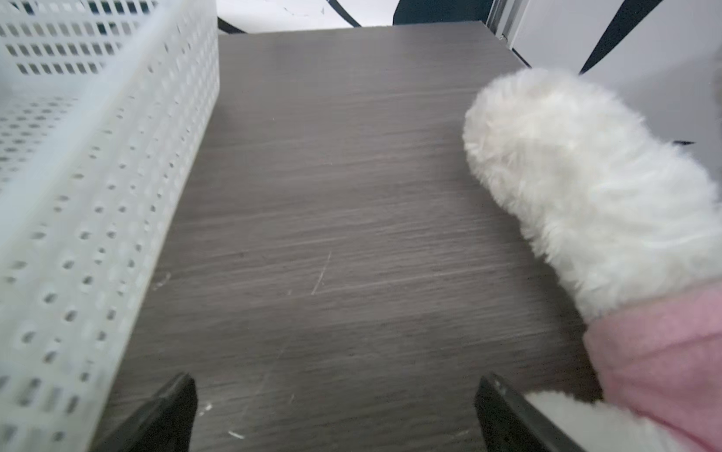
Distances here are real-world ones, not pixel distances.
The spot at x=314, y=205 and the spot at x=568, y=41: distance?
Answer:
About 37.5 centimeters.
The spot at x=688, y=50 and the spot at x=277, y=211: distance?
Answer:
About 36.6 centimeters.
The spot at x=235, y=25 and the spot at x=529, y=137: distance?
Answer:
About 38.5 centimeters.
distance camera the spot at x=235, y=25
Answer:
About 36.5 centimeters.
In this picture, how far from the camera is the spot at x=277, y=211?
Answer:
About 18.4 centimeters.
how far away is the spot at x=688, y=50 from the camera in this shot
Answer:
About 26.4 centimeters.
